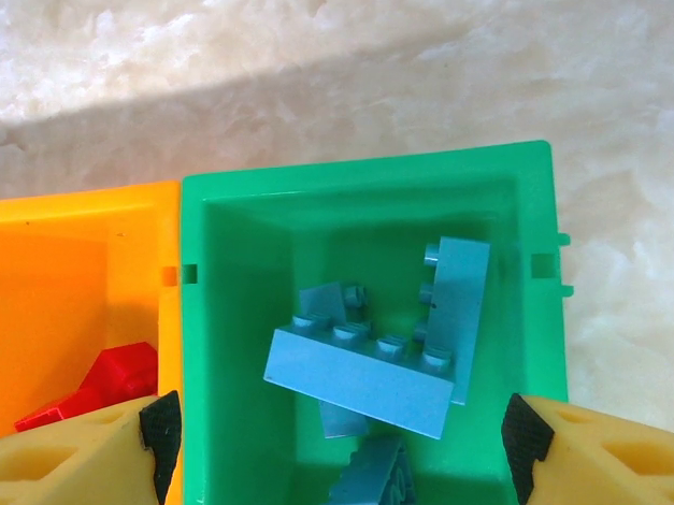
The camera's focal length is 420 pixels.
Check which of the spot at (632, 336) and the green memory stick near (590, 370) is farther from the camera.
no green memory stick in view
Which of the two, the spot at (441, 121) or the spot at (563, 437), is further from the camera?
the spot at (441, 121)
Point to an orange bin.
(80, 210)
Does the gap between the lens and the spot at (12, 207) exceed 10cm? (Y/N)
Y
Depth reading at the green bin near (359, 173), in centimetres? Roughly is fine.
13cm
